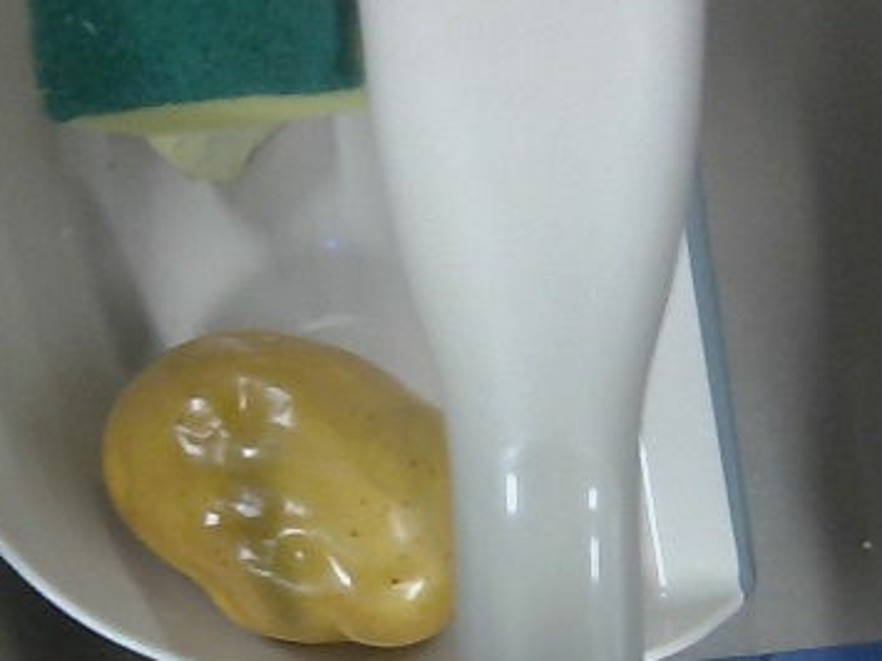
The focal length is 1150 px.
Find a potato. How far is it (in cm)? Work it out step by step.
Pixel: (289, 525)
Edge pixels: (278, 334), (278, 639)
Span in the image = 639 - 334 = 305 px
Physical span: about 7.0 cm
Distance from the camera = focal length * physical span / span in the image = 1150 * 7.0 / 305 = 26.4 cm
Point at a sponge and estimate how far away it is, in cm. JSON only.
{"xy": [190, 13], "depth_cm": 17.7}
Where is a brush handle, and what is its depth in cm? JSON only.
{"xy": [535, 376], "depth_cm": 13.1}
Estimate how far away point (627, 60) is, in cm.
12.8
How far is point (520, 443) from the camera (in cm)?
13.2
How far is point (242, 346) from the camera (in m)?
0.258
